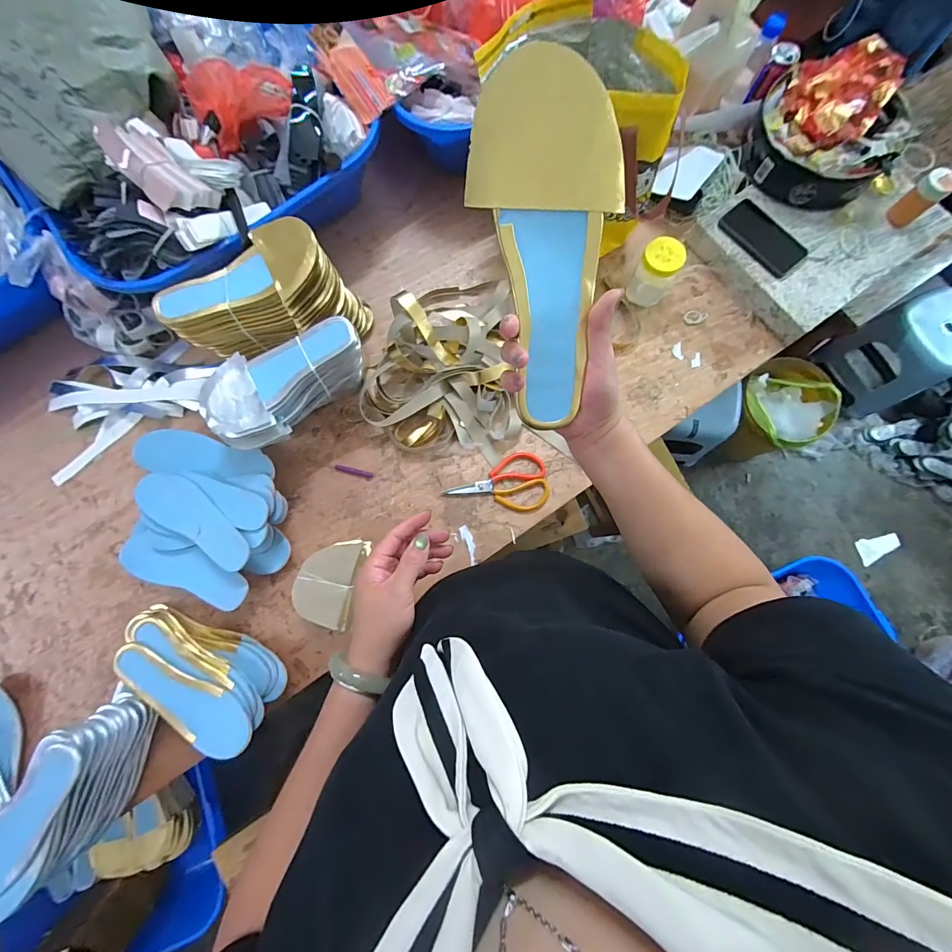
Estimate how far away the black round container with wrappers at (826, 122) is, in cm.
75.7
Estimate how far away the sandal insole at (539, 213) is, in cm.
32.0
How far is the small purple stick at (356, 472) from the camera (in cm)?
76.1
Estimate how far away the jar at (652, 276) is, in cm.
75.7
